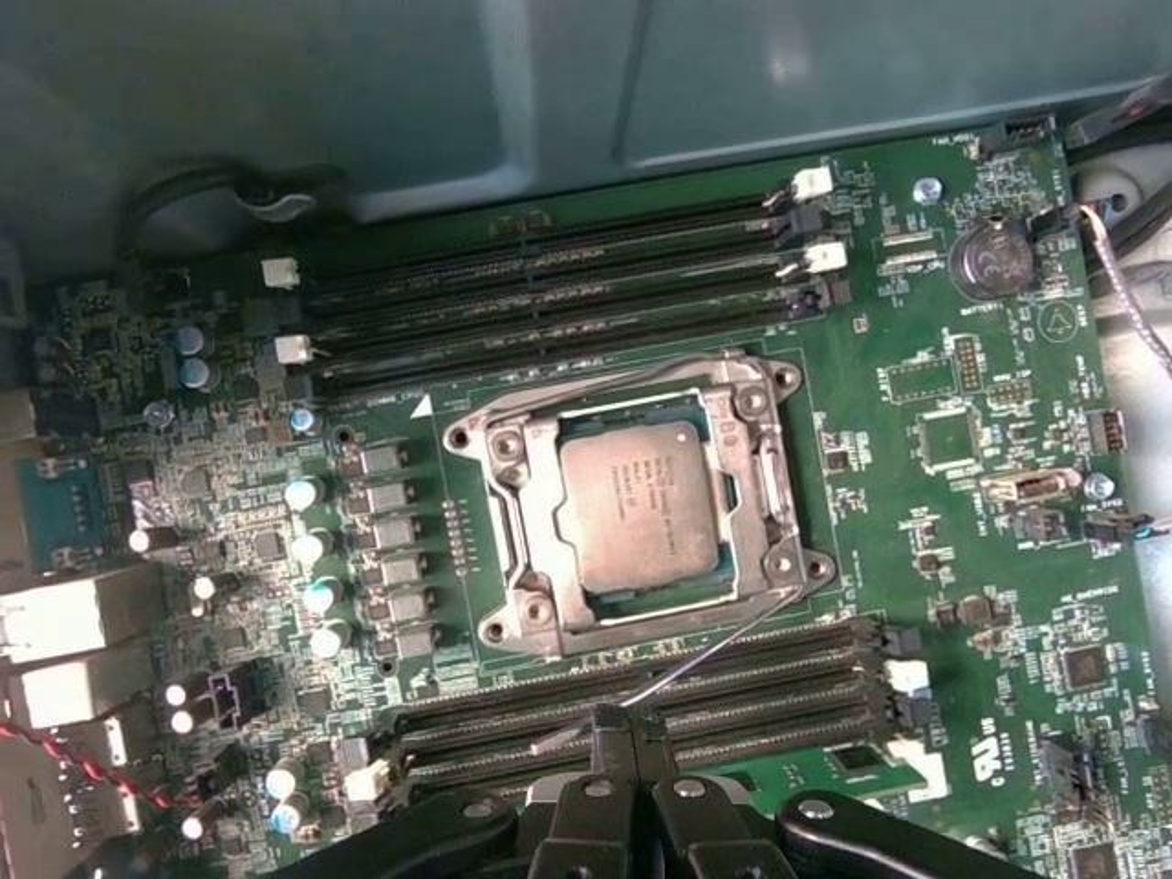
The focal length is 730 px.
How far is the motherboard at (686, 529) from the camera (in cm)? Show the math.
Real size ≈ 29.7 cm
Edges: (53, 579), (1125, 496)
Apparent size = √((1125 - 53)² + (579 - 496)²) = 1075 px
Distance = focal length · real size / apparent size = 730 · 29.7 / 1075 = 20.2 cm
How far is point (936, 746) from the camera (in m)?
0.210
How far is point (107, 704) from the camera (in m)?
0.179
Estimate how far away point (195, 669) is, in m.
0.202
